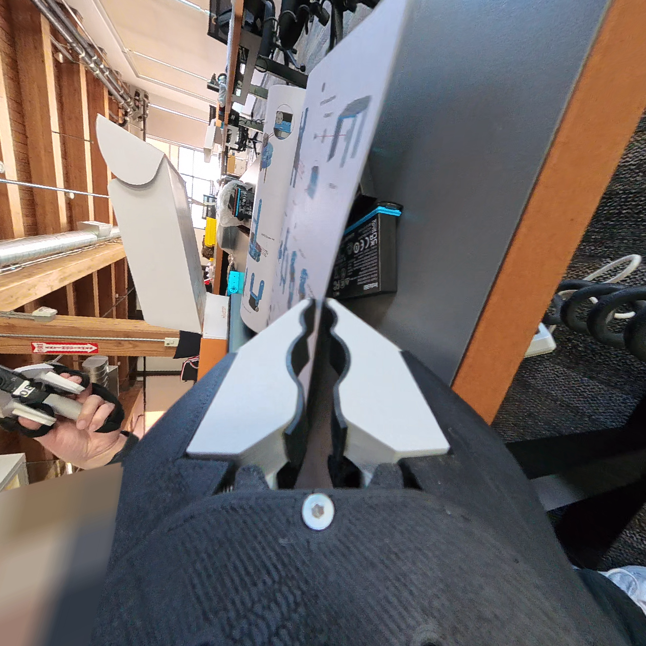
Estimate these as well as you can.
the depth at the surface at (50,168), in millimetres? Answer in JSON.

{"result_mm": 4248}

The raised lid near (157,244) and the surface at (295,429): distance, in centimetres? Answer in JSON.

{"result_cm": 45.4}

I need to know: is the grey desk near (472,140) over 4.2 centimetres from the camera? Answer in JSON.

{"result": true}

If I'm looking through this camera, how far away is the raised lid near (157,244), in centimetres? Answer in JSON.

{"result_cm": 42.0}

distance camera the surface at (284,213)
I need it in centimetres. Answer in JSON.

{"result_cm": 28.3}

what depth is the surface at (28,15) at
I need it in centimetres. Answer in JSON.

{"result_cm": 368.3}

